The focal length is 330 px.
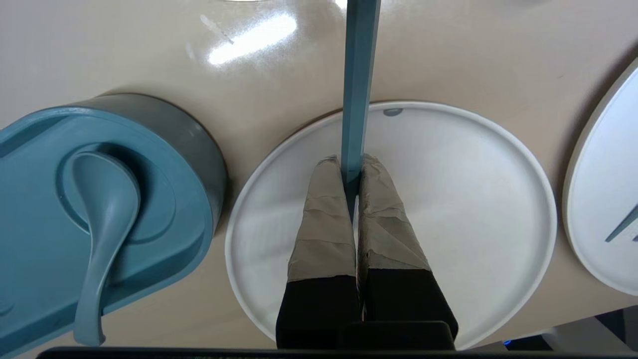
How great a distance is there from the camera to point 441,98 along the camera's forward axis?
20.2cm

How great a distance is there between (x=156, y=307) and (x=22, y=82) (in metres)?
0.192

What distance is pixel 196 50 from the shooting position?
0.189 meters

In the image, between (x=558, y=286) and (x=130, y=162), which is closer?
(x=130, y=162)

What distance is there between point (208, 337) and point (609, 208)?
0.339 m

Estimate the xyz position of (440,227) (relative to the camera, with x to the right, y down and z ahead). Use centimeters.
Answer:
(9.2, 3.3, 24.7)

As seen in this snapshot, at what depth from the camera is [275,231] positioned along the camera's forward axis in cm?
24.4

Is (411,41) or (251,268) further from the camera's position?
(251,268)

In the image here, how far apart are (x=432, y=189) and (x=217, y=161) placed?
0.150 m

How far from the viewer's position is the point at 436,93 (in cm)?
20.1

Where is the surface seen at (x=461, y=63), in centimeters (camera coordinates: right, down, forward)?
(8.5, -7.2, 19.2)

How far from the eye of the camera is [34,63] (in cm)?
19.2

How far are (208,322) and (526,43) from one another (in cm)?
31.6

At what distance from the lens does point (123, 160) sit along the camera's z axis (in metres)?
0.194

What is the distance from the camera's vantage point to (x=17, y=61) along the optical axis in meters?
0.192

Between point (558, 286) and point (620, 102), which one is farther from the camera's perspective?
point (558, 286)

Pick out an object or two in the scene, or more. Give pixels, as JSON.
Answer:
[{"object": "chopstick", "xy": [358, 85]}]

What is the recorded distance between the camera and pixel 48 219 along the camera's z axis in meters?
0.216
